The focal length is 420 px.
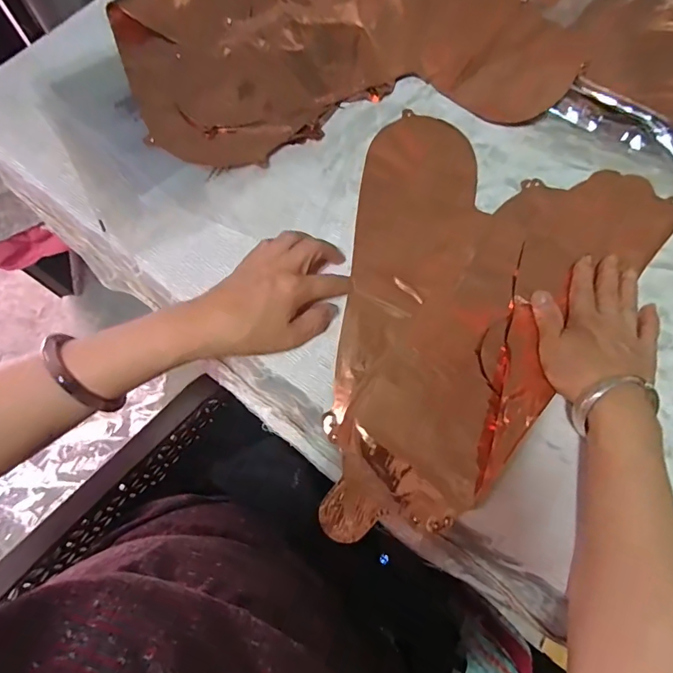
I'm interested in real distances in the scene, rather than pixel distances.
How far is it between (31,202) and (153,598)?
17.64 inches

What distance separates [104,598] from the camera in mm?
230

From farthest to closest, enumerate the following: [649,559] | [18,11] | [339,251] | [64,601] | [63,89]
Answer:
[18,11], [63,89], [339,251], [649,559], [64,601]

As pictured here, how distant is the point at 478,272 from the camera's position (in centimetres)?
40.5

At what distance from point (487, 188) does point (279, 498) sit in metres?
0.390

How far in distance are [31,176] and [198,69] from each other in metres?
0.211

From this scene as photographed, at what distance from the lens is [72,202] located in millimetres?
403

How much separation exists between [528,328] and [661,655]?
0.779 ft

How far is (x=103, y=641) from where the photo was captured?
206 mm

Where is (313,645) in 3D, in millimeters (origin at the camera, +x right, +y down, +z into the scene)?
(-21, 288, 386)

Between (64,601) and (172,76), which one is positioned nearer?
(64,601)

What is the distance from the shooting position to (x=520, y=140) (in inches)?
18.38

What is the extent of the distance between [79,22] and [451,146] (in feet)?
1.431

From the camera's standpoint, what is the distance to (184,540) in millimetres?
349

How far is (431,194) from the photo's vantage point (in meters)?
0.440

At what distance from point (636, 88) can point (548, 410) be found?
0.354 meters

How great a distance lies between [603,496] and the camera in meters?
0.298

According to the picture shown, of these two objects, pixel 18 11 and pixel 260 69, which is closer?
pixel 260 69

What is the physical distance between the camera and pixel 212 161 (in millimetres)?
431

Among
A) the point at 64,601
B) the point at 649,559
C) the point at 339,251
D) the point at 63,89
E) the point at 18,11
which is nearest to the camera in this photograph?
the point at 64,601

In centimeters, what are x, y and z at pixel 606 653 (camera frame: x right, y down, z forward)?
(15.9, 18.8, 25.2)

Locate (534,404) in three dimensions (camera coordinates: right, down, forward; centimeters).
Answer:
(16.7, 5.8, 36.1)

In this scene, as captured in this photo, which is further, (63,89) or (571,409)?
(63,89)
